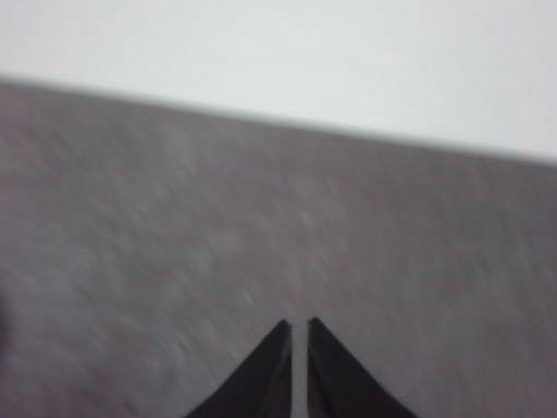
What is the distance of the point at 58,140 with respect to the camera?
0.589m

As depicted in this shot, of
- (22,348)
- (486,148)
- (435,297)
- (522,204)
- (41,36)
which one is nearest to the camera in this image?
(22,348)

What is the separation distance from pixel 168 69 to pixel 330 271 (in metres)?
0.453

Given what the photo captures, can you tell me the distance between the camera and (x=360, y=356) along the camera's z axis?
33.6 cm

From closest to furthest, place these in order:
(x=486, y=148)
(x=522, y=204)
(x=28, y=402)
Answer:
(x=28, y=402), (x=522, y=204), (x=486, y=148)

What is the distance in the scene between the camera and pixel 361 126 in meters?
0.709

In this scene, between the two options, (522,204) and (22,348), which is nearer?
(22,348)

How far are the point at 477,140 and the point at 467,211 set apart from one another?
0.193 m

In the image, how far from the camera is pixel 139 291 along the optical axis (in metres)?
0.373

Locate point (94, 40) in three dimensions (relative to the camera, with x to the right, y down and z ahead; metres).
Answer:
(-0.266, -0.243, 0.730)

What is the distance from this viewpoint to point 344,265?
428mm

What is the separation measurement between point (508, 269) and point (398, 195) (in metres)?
0.151

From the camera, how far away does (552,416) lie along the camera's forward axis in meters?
0.306

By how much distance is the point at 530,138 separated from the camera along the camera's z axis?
0.669 metres

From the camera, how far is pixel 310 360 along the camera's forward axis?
0.346ft

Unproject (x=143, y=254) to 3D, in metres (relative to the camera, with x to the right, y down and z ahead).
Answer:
(-0.113, 0.038, 0.414)

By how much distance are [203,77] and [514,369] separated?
22.13 inches

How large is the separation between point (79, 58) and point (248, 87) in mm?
257

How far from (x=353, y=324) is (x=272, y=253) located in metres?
0.105

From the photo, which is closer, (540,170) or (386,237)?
(386,237)

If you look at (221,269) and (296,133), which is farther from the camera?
(296,133)

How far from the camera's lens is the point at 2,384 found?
0.289 metres

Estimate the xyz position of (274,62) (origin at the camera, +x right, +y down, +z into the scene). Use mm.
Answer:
(-5, -205, 691)
